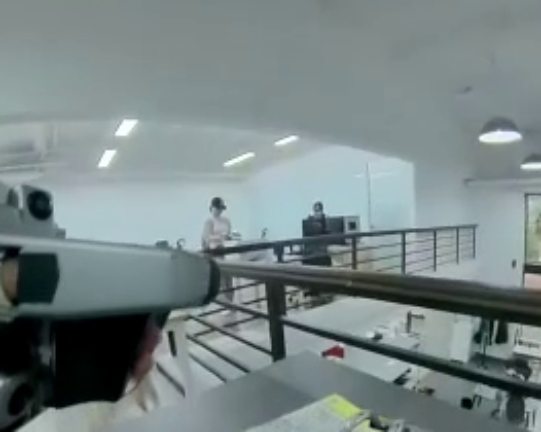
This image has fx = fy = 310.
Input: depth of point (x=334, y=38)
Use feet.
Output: The depth is 11.3ft.
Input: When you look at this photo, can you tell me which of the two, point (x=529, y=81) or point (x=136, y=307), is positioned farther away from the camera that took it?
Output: Probably point (x=529, y=81).
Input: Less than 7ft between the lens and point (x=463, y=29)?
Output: no
